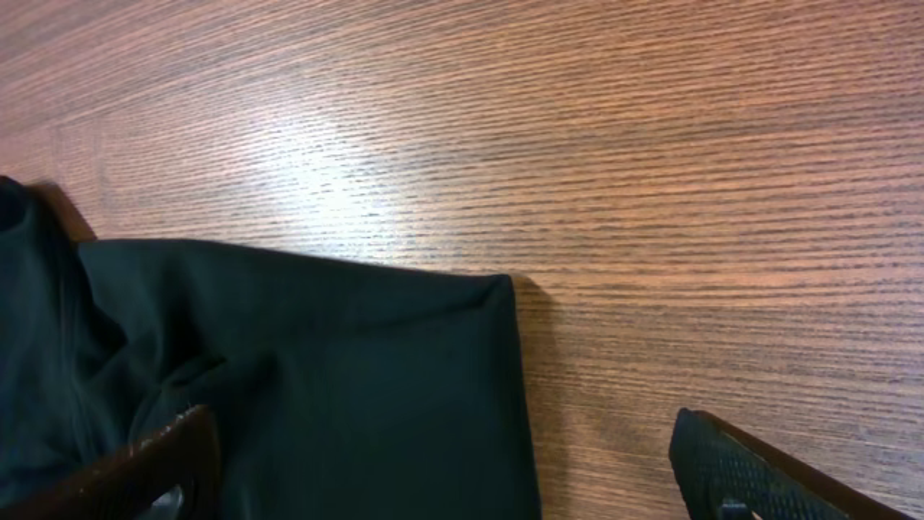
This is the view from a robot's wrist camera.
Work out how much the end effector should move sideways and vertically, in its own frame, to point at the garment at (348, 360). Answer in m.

You'd move 0.04 meters left and 0.04 meters down.

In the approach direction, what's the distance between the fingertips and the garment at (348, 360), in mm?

Close to 81 millimeters.

